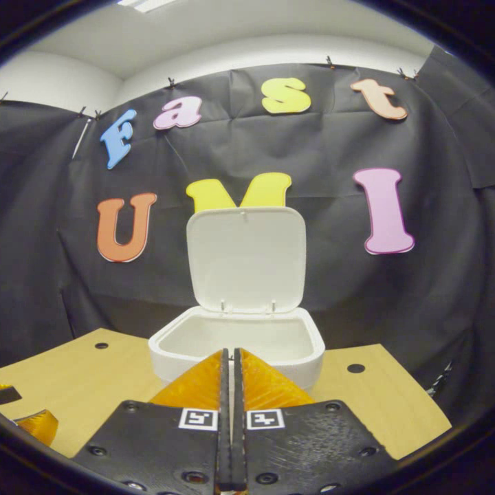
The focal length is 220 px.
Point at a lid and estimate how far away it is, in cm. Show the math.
Position in the image: (246, 241)
Opposite edges: (189, 262), (305, 258)
Apparent size = √((305 - 189)² + (262 - 258)²) = 116 px
Actual size ≈ 19.6 cm
Depth = focal length × actual size / apparent size = 220 × 19.6 / 116 = 37.2 cm
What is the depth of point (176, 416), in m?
0.06
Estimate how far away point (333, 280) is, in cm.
60.8
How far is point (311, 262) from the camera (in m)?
0.63
